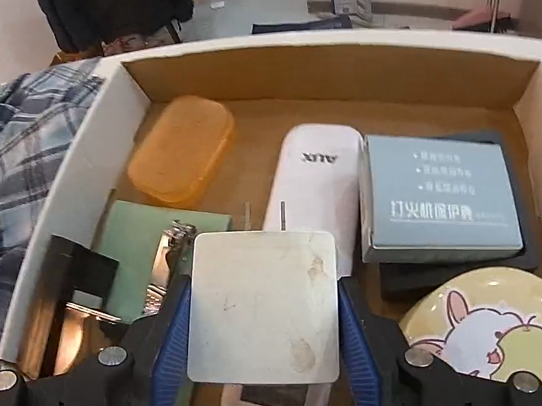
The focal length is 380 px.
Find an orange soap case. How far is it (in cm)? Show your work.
Location: (180, 150)
Edge pixels: (151, 202), (214, 100)
Size in the image = sqrt((214 - 151)^2 + (202 - 100)^2) = 120 px
Actual size ≈ 6.3 cm
Depth = focal length * actual size / size in the image = 380 * 6.3 / 120 = 19.9 cm
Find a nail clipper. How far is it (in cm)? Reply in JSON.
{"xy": [170, 254], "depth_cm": 16.4}
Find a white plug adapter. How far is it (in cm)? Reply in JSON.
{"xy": [263, 306], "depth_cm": 10.7}
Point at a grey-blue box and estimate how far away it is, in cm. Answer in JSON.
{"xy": [440, 202], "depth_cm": 12.7}
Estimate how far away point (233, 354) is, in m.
0.102
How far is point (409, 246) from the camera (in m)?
0.121
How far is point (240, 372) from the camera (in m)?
0.100
